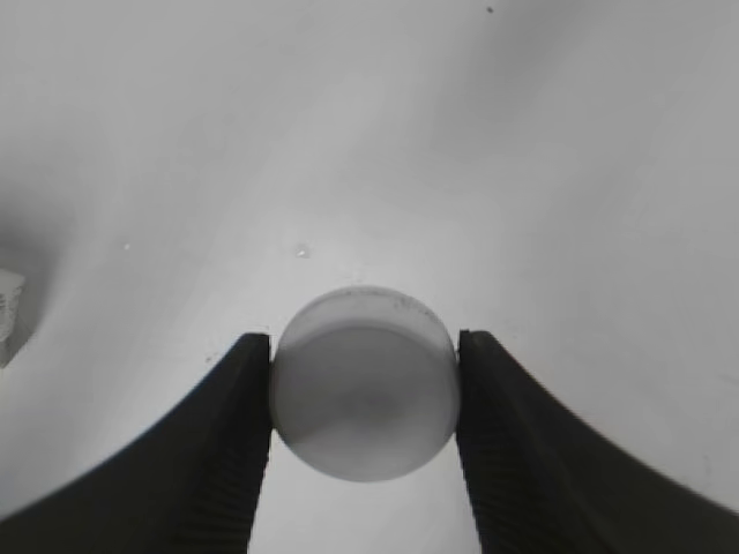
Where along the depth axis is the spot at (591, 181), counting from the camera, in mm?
Roughly 273mm.
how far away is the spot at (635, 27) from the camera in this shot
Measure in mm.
It's roughly 261mm from the lens.
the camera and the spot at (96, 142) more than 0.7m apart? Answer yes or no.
No.
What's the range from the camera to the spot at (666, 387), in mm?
The depth is 286mm.
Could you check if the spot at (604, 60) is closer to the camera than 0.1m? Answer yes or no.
No.
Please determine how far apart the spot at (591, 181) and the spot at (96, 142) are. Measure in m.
I get 0.247m.
